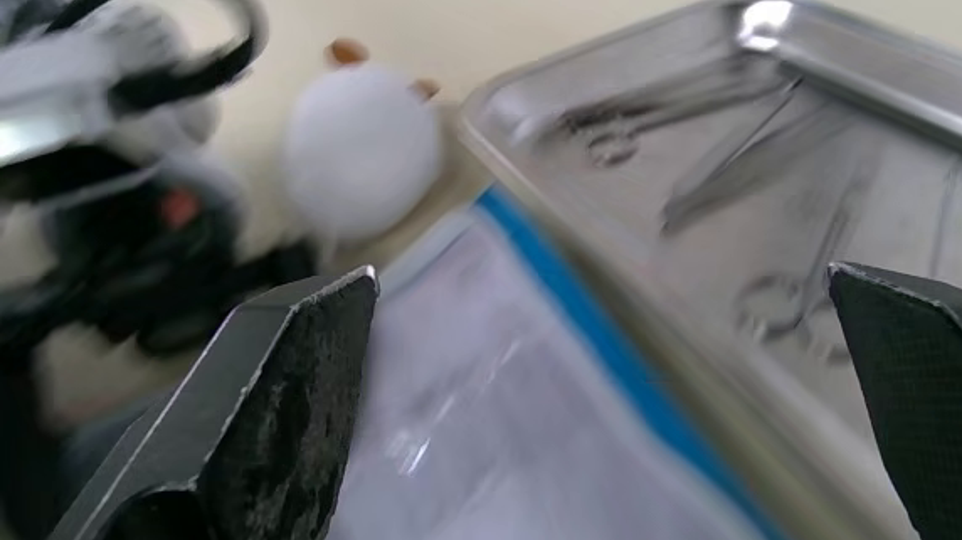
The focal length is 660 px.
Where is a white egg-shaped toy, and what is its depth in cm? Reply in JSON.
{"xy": [364, 132], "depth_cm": 26.1}
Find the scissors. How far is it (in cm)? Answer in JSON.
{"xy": [782, 303], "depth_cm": 21.7}
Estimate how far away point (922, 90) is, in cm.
29.3
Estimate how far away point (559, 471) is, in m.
0.17
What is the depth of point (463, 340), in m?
0.20
